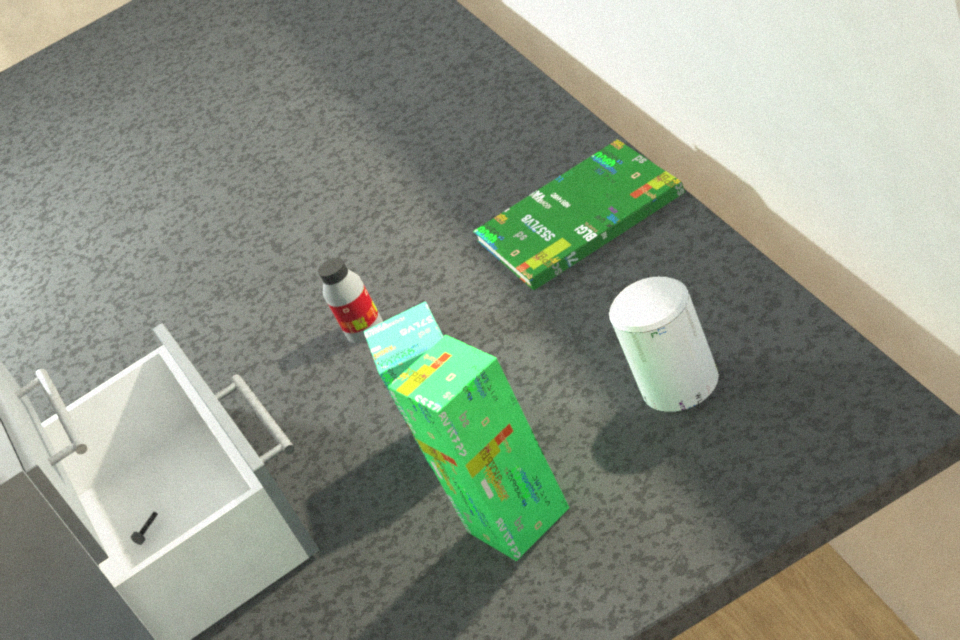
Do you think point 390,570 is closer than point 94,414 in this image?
Yes

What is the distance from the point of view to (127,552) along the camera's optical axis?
5.122ft

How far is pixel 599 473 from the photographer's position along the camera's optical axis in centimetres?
141.0

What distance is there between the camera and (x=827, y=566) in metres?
2.185

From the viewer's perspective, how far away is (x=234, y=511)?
4.589 ft

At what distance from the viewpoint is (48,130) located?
244.4 centimetres

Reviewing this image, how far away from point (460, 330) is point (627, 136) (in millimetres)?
503

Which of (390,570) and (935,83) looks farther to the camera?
(390,570)

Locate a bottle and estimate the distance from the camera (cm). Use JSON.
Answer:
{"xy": [348, 300], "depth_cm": 166.5}

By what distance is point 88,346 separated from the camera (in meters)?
1.906

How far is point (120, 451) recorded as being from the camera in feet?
5.460

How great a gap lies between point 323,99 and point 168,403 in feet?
2.157

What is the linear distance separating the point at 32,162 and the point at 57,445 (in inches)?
34.33

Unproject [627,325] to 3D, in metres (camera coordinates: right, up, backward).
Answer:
(0.132, -0.005, -1.377)

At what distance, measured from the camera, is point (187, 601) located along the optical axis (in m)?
1.416

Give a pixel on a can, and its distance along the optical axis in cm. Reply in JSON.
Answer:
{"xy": [664, 344], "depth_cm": 137.7}

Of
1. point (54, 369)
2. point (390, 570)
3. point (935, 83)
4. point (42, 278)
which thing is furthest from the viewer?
point (42, 278)

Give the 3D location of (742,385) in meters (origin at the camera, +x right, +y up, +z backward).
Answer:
(0.243, -0.061, -1.428)

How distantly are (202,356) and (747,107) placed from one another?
0.689 m
